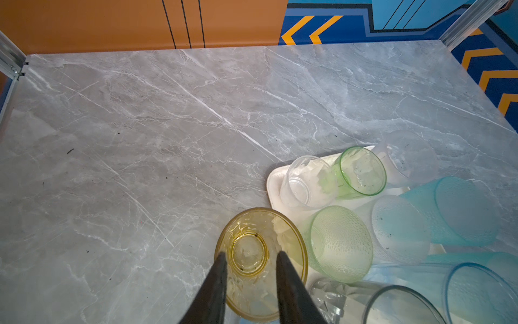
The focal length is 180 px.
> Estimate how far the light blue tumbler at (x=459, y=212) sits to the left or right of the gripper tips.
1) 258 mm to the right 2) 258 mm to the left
1)
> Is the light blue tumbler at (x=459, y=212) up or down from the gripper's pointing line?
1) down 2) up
1)
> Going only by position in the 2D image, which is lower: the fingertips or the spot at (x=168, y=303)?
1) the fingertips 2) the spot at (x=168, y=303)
2)
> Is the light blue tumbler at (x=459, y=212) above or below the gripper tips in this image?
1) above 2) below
1)
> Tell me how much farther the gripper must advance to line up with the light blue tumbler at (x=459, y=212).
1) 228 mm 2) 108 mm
2)
